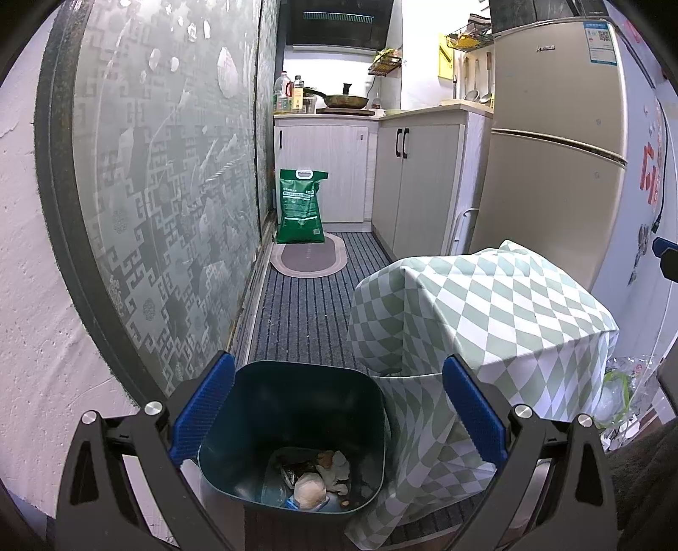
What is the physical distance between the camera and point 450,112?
60.2cm

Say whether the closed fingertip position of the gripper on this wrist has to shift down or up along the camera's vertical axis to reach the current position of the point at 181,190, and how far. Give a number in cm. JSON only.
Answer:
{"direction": "up", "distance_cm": 17.8}

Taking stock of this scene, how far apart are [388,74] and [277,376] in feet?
6.115

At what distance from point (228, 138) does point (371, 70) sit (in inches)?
55.36

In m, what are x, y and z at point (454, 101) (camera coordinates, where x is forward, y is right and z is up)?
(0.626, 0.377, 0.574)

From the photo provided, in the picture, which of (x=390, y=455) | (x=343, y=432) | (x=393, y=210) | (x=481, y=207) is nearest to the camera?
(x=390, y=455)

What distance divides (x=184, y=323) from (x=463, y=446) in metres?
0.417

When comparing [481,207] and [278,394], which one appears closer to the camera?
[278,394]

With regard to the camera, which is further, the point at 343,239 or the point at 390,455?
the point at 343,239

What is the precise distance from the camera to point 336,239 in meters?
1.514

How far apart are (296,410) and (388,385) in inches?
8.46

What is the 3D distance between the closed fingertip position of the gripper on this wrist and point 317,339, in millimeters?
716

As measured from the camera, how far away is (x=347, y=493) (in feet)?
1.309

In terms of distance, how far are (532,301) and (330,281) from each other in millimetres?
913

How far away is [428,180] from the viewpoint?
814 mm

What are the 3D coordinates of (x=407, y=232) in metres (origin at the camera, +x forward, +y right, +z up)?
(1.033, 0.290, 0.200)

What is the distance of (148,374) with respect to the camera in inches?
9.28

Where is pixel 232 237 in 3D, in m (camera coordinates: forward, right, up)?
(0.671, -0.285, 0.117)

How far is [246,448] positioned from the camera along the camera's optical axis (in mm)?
375

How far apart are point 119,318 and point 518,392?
386 mm

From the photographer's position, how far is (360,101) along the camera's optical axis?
1408 mm

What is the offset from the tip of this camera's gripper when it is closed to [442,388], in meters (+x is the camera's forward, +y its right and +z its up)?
(0.058, 0.087, -0.054)

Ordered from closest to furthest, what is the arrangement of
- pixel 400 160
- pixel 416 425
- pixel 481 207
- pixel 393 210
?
pixel 416 425 < pixel 481 207 < pixel 400 160 < pixel 393 210

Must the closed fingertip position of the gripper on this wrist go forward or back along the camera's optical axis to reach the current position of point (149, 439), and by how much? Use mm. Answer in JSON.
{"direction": "back", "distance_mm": 82}

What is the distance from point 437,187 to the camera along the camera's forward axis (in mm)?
755

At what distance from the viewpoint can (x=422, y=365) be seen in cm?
29.4

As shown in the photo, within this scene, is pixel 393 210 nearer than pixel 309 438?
No
